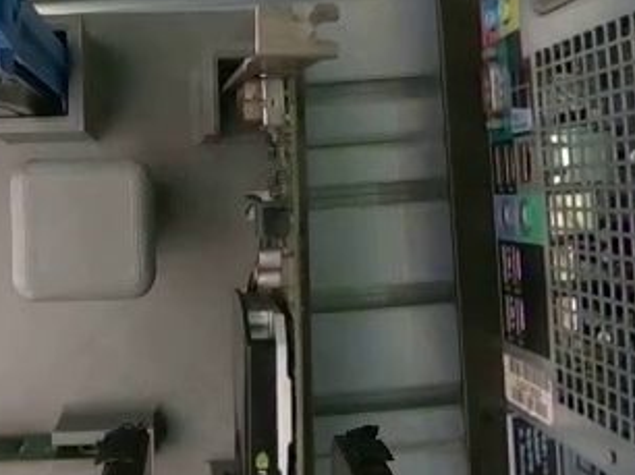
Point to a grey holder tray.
(160, 115)
